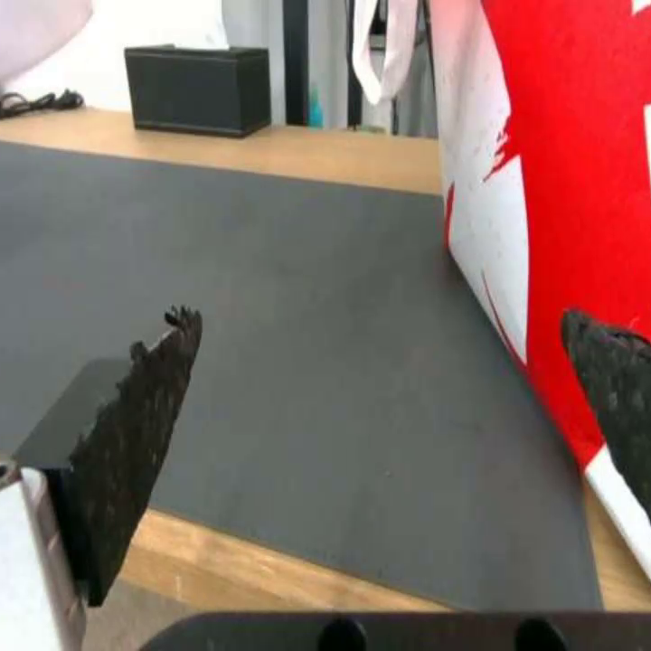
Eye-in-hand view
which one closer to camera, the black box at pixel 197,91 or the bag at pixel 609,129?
Going with the bag.
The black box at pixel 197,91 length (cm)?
About 22.8 centimetres, I think.
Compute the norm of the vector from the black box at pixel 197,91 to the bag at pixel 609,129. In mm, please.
Roughly 685 millimetres in a straight line.
